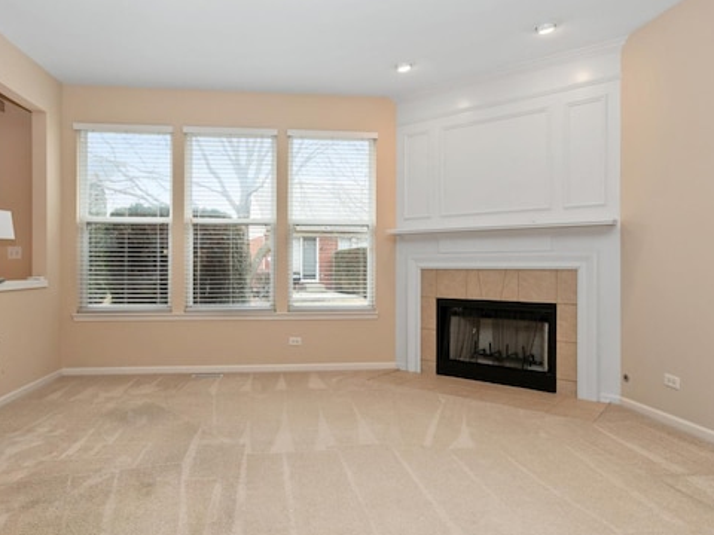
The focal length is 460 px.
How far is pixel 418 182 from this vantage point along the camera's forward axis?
496 centimetres

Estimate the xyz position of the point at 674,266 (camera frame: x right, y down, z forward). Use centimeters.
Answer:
(222, 0, 348)

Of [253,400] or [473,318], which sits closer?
[253,400]

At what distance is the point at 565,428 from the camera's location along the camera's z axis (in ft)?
11.1

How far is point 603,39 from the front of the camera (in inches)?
156

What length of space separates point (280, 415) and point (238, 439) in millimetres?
539

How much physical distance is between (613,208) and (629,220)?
0.60ft

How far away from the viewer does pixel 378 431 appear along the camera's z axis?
3.20m

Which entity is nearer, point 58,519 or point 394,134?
point 58,519

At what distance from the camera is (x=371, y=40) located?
382 centimetres

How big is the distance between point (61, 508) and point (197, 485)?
24.1 inches

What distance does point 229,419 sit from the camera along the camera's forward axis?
334 centimetres

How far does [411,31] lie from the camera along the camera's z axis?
3710mm

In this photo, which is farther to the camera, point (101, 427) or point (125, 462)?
point (101, 427)

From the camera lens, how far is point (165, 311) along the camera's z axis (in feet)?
15.5

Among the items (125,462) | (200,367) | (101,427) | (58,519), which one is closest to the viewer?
(58,519)

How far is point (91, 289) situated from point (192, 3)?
299cm

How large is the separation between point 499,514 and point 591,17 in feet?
11.4

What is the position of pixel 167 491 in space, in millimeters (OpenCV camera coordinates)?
(-951, 1118, 2236)

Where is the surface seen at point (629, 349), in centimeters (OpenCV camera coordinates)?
(218, 67, 394)

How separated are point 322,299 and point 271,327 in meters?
0.63

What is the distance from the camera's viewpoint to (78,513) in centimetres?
200

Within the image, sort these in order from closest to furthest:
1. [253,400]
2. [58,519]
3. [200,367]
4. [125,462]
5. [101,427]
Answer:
[58,519]
[125,462]
[101,427]
[253,400]
[200,367]
